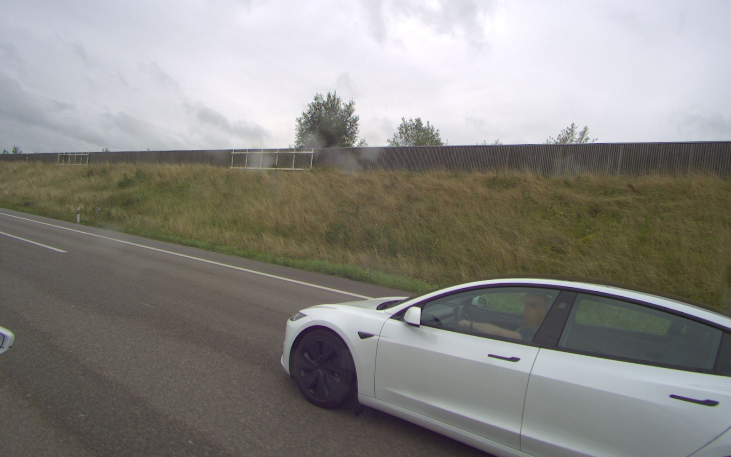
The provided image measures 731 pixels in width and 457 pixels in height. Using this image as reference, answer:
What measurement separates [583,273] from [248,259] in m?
13.9

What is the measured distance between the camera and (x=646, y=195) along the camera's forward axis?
59.3ft

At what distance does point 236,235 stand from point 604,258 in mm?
19815

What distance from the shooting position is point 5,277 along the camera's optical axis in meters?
6.77

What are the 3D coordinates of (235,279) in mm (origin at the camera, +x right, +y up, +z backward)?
(-3590, -1076, -10252)

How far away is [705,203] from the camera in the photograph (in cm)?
1659

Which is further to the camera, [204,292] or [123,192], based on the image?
[123,192]

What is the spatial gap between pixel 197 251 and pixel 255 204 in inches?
374

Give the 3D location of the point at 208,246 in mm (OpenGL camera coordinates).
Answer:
(-8469, -421, -20068)

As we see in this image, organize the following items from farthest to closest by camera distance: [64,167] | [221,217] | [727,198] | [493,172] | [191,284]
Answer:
[64,167], [221,217], [493,172], [727,198], [191,284]

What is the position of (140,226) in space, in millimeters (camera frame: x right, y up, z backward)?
(-17073, 911, -28288)

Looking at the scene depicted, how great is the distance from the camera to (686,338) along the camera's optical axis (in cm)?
222

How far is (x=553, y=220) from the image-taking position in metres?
17.9

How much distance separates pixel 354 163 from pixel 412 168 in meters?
5.18

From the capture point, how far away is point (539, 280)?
48.2 feet

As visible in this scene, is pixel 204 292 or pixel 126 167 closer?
pixel 204 292

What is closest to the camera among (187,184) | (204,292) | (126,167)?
(204,292)

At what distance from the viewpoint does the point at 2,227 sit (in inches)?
643

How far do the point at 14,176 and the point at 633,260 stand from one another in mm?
77371

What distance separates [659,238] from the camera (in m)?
15.7

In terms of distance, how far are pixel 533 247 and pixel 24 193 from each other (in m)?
56.9

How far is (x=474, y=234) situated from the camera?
1838 centimetres

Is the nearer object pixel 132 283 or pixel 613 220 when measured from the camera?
pixel 132 283
